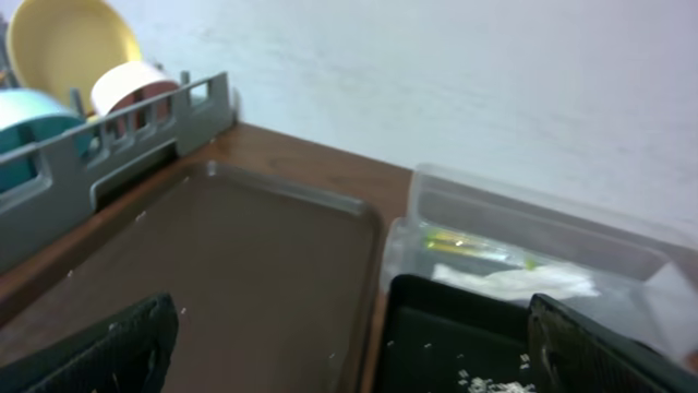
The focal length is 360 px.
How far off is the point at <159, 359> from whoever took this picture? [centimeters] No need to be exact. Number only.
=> 9
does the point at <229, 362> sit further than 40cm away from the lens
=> No.
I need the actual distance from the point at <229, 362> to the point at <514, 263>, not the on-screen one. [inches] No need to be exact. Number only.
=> 13
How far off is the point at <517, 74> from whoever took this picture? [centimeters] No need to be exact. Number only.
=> 51
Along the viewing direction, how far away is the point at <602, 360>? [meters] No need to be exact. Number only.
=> 0.07
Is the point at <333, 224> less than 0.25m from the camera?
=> No.
